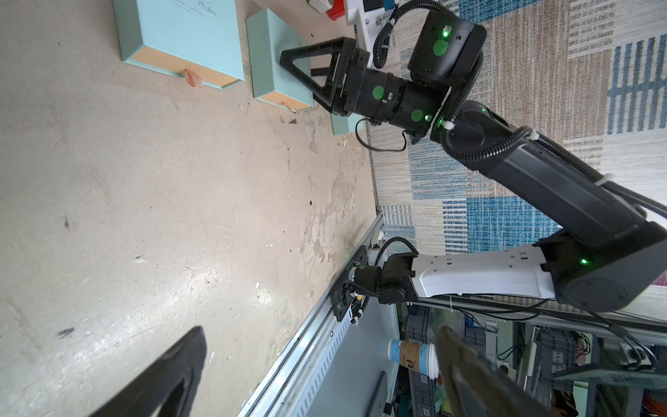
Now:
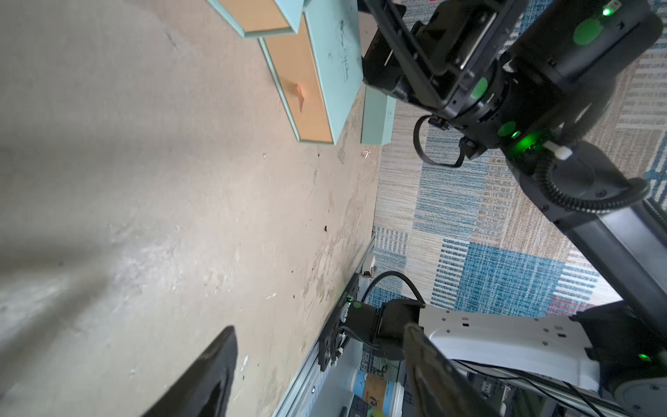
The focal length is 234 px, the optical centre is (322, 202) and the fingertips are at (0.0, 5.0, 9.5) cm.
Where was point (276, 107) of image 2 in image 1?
[244, 124]
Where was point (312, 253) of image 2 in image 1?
[301, 220]
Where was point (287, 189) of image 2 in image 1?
[264, 174]
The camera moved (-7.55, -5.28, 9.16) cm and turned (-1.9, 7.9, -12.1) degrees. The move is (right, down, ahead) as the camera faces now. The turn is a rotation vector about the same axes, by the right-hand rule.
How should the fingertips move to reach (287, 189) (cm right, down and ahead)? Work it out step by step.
Same point in image 1: (264, 174)
Lens distortion: small
Corrected for the turn = (264, 174) rotated by (1.9, -7.9, 12.1) degrees = (237, 149)
Shift in x = 237 − 287 = -50 px
Pixels from centre = 237 − 322 = -85 px
Depth = (focal length × move right − pixels from centre × move ahead) ÷ shift = (234 × (-7.55) − (-85) × 9.16) ÷ (-50) = (-1766.7 − (-778.6)) ÷ (-50) = -988.1 ÷ (-50) = 19.8 cm
Right of the camera = (x − centre x) × depth ÷ focal length = (287 − 322) × 19.8 ÷ 234 = -3.0 cm
Down from the camera = (y − centre y) × depth ÷ focal length = (189 − 202) × 19.8 ÷ 234 = -1.1 cm
From the fingertips = (right, down, depth) − fingertips = (-3.0, -1.1, 19.8) − (0.0, 5.0, 9.5) = (-3.0, -6.1, 10.3) cm
Would the fingertips close on that exact spot? no
